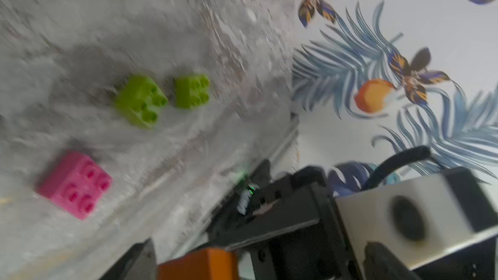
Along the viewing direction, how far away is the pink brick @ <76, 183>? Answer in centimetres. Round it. Close to 20 centimetres.
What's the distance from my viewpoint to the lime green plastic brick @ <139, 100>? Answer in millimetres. 230 millimetres.
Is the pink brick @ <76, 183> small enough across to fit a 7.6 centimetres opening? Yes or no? yes
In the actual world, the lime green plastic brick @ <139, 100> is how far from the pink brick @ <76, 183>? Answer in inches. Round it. Just about 3 inches.
